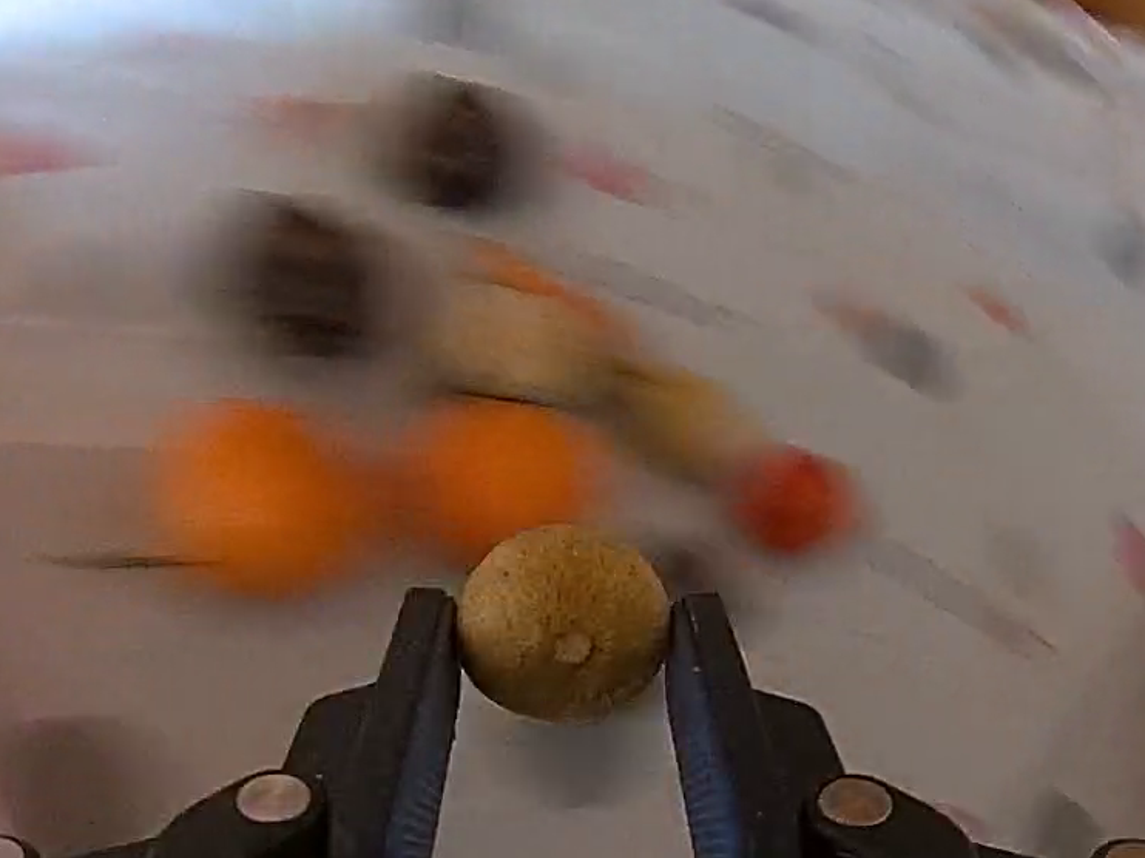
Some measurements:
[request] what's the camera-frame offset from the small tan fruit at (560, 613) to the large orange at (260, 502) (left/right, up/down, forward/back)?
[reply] 5.6 centimetres to the left / 0.5 centimetres up / 5.7 centimetres forward
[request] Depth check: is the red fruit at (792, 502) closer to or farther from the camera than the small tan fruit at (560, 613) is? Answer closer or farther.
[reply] Farther
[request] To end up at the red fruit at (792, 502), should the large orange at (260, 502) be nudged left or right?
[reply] Right
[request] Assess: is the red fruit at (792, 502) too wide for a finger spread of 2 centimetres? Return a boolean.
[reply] True
